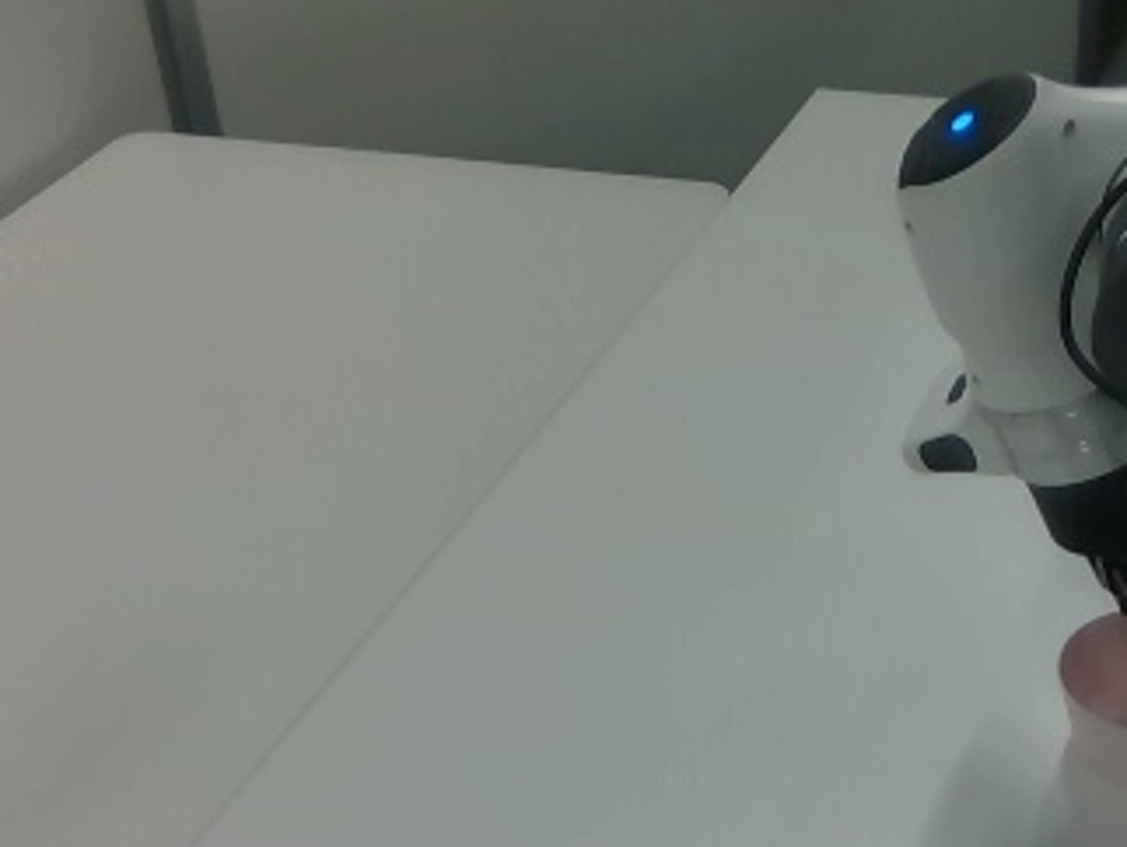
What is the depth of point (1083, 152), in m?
0.912
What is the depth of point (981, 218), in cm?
91.4
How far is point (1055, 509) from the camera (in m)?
1.034
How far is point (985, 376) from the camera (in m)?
0.984
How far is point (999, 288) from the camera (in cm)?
93.3
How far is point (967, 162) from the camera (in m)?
0.904
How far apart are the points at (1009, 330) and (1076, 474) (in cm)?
8.7
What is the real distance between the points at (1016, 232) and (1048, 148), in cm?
3.7
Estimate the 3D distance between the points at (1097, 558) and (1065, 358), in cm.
12.2
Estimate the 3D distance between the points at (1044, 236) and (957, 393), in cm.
13.2
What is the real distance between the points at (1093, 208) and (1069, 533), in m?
0.175
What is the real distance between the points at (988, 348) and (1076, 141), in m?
0.101
